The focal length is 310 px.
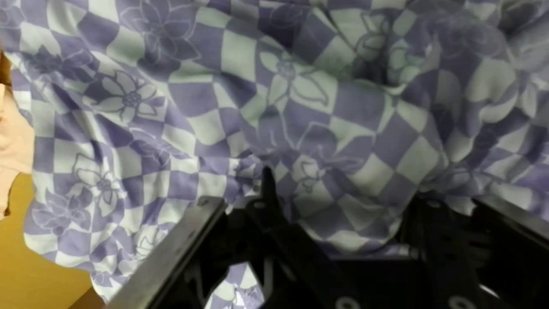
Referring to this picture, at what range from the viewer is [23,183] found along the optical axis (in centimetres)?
42.4

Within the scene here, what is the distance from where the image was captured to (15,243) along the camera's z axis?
48.7cm

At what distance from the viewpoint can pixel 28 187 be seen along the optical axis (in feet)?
1.40

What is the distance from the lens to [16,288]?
54.7 centimetres

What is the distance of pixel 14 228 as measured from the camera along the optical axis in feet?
1.54

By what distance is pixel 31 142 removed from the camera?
35.8cm
